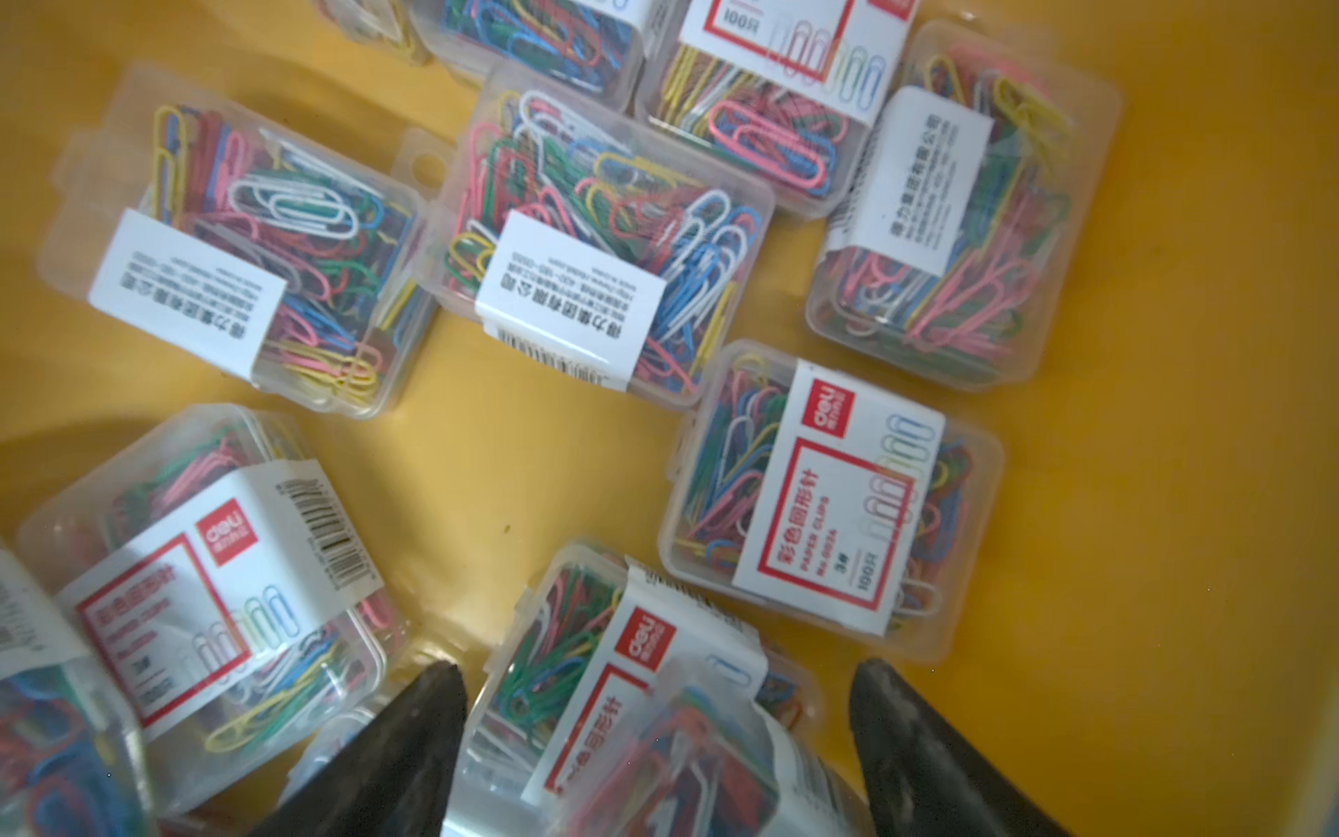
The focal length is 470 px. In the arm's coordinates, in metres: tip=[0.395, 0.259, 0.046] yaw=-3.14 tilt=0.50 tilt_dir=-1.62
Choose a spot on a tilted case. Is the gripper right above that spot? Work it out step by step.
Tilted case: at (644, 638)
Going straight down, the gripper lands at: (658, 682)
Gap right in the image ≈ -0.003 m
Gap up in the image ≈ 0.008 m
Image right, in the arm's axes = (cos(yaw), sin(yaw)) = (cos(-3.14), sin(-3.14)) = (-1.000, -0.002)
Image up, in the arm's axes = (-sin(yaw), cos(yaw)) = (0.002, -1.000)
Move = gap right × image right + gap up × image up = -0.003 × (-1.000, -0.002) + 0.008 × (0.002, -1.000) = (0.003, -0.008) m
Target = tip + move = (0.395, 0.259) + (0.003, -0.008) = (0.398, 0.251) m
Distance to move = √(0.003² + (-0.008)²) = 0.009 m
Lined up (within 0.02 m)? 0.009 < 0.02, so yes
